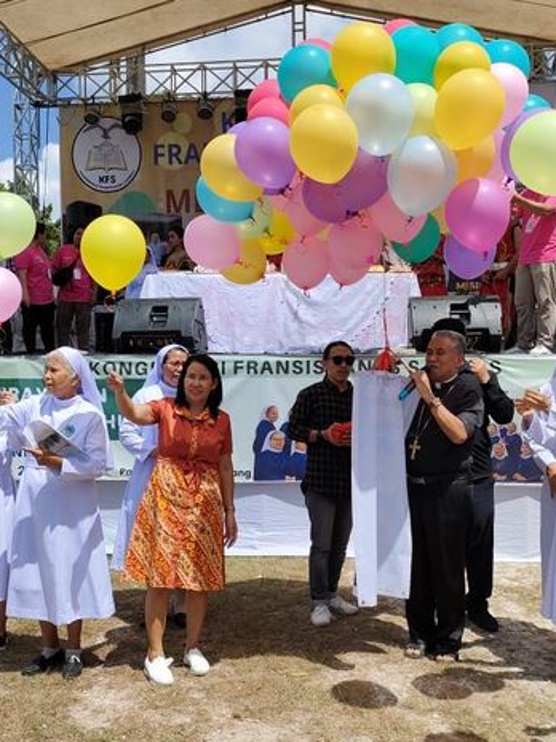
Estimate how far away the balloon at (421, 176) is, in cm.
351.6
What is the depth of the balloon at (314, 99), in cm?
368.6
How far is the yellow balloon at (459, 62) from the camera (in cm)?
363.7
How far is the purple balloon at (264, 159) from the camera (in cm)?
371.7
